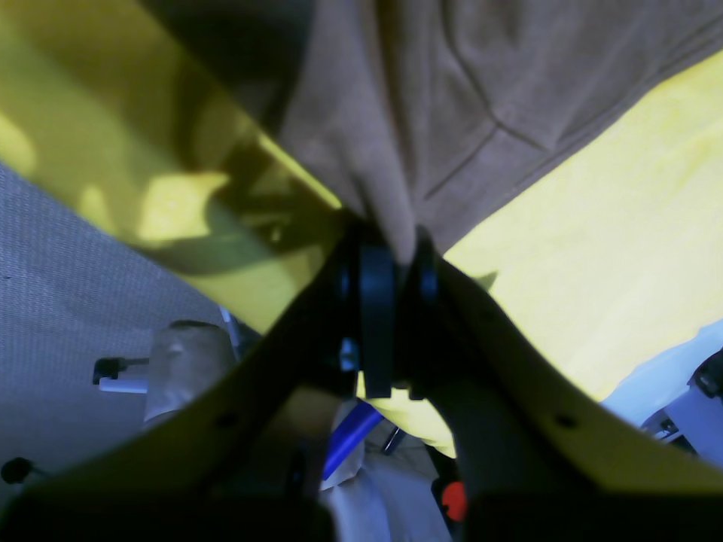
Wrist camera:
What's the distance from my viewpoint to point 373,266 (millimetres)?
Estimated at 92mm.
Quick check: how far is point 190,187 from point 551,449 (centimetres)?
Around 9.5cm, point to point.
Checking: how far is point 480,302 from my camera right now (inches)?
It's roughly 3.4in from the lens.
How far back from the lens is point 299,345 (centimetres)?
Approximately 7.6cm.
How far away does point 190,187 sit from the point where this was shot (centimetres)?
Maybe 10.4cm.
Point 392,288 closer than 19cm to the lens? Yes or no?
yes
